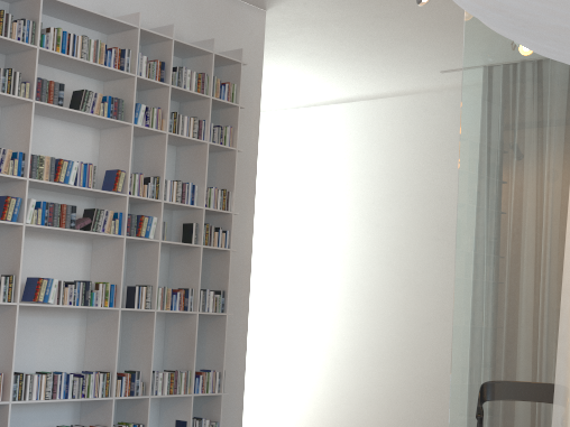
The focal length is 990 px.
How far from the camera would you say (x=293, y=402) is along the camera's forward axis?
7.68 meters

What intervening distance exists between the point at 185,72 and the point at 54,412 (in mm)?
1711

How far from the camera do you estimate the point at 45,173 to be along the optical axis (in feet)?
14.2

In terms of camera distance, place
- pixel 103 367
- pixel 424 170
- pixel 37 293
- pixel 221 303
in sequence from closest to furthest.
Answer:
pixel 37 293 < pixel 103 367 < pixel 221 303 < pixel 424 170

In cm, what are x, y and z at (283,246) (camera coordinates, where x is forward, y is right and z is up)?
(795, -1, -26)

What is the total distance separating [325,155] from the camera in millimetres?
7757

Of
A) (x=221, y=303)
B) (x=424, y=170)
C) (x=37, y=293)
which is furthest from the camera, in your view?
(x=424, y=170)

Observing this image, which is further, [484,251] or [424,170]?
[424,170]

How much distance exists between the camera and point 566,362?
271 cm

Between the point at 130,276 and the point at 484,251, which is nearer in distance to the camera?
the point at 484,251

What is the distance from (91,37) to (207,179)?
94 centimetres

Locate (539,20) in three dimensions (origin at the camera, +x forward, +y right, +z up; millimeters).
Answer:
(1358, 353, 269)

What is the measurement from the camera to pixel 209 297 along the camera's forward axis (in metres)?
4.99

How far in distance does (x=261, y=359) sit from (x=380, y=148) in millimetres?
1960

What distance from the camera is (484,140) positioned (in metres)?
2.97

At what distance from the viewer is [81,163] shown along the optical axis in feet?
14.6

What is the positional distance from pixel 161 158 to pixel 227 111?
1.87 feet

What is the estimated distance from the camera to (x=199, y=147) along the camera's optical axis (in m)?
5.03

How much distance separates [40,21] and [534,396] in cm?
267

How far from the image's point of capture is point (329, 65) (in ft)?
22.1

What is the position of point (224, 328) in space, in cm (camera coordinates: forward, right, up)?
(505, -30, -58)

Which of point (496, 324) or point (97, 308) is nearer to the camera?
point (496, 324)

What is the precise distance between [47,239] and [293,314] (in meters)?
3.48
